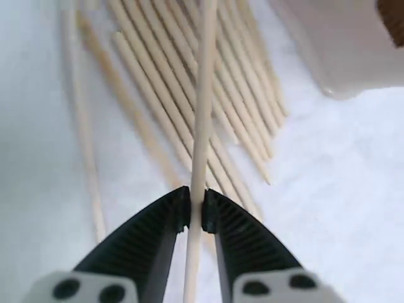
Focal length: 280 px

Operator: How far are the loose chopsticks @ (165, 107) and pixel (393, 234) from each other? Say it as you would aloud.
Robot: one hundred eighty-three millimetres
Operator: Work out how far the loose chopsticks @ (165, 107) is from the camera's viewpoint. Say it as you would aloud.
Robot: one hundred fifty-eight millimetres
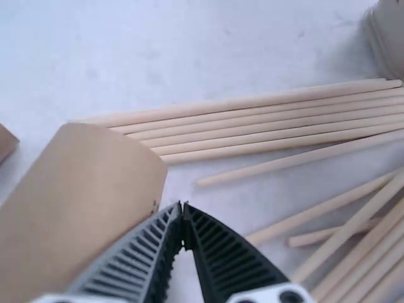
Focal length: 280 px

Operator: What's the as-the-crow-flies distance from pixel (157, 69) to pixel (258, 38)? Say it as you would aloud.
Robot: seventy-four millimetres
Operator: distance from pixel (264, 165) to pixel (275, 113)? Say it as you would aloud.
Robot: thirty-five millimetres
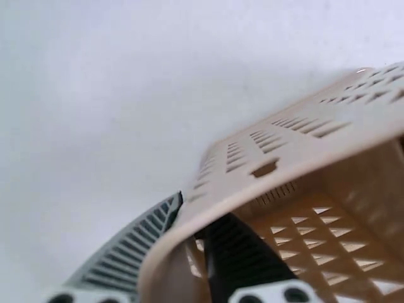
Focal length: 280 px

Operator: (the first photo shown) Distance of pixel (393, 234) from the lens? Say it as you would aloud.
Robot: two hundred four millimetres
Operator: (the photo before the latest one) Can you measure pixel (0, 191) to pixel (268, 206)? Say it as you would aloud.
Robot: one hundred sixty-four millimetres
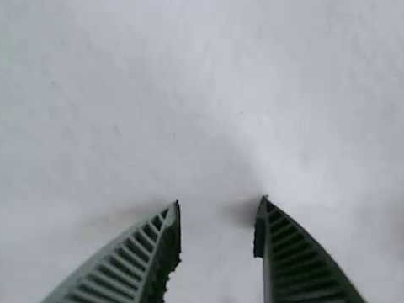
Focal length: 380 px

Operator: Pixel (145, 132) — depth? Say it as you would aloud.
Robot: one hundred twenty-two millimetres
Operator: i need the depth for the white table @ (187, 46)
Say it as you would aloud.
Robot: one hundred seventeen millimetres
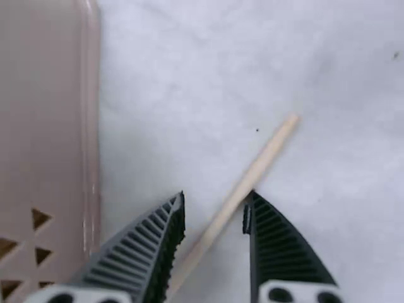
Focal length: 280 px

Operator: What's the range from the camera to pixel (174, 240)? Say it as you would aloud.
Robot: one hundred ten millimetres
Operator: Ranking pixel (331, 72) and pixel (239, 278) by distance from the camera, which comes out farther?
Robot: pixel (239, 278)
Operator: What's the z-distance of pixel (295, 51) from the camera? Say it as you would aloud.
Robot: one hundred eight millimetres
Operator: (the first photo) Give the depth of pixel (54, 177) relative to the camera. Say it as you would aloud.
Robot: one hundred fifty-four millimetres
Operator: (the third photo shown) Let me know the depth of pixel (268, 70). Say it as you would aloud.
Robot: two hundred ten millimetres
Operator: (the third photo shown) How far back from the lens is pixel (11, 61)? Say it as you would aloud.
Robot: two hundred thirty-nine millimetres
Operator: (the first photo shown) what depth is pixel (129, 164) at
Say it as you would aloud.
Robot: one hundred sixty millimetres
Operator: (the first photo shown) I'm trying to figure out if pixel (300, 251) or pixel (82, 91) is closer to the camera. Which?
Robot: pixel (82, 91)
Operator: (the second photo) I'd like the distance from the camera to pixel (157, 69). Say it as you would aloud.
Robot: one hundred ninety-eight millimetres
